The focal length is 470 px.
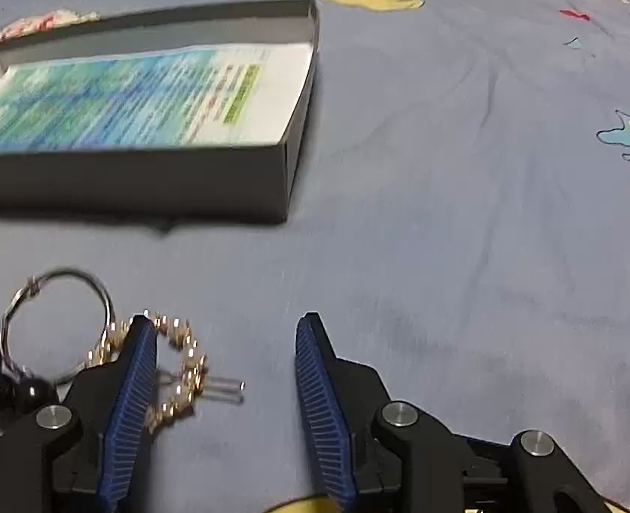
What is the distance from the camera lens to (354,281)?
0.156 metres

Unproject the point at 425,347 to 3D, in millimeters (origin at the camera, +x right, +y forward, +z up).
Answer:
(34, 138, -28)

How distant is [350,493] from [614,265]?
0.152m

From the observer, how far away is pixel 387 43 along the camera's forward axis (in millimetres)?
312

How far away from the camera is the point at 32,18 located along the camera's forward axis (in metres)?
0.428

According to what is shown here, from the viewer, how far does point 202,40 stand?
30.5 cm

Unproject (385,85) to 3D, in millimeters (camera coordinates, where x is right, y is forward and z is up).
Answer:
(45, 263, 100)

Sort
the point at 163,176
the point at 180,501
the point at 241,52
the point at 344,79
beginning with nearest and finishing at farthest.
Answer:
the point at 180,501, the point at 163,176, the point at 344,79, the point at 241,52

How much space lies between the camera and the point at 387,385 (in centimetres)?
13.0

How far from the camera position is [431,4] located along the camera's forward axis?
1.258 feet

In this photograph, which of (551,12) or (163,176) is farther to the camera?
(551,12)

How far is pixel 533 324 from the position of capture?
14.3 cm

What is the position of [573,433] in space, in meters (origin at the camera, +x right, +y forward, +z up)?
(0.080, 0.117, -0.053)

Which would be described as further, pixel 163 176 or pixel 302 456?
pixel 163 176

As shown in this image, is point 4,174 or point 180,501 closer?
point 180,501

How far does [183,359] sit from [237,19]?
25.6 centimetres

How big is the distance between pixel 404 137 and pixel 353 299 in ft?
0.350

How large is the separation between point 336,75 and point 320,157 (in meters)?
0.093

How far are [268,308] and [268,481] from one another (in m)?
0.056

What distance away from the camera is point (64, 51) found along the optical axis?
311 millimetres

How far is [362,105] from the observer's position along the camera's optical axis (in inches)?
9.69

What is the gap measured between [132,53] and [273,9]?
117 mm

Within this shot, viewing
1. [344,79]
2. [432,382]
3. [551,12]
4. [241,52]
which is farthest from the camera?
[551,12]
